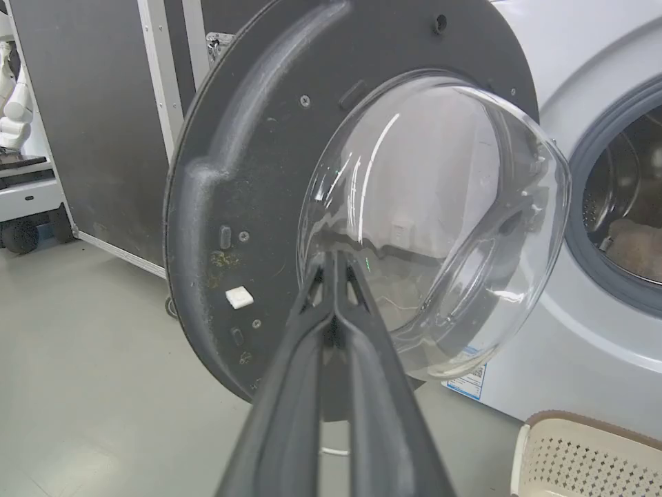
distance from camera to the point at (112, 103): 0.851 m.
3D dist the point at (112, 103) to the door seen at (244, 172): 0.862 m.
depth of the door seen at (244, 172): 0.228 m.
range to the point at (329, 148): 0.256 m.
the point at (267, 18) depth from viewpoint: 0.211 m.
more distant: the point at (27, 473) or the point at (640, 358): The point at (27, 473).
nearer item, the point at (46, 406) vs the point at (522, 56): The point at (522, 56).
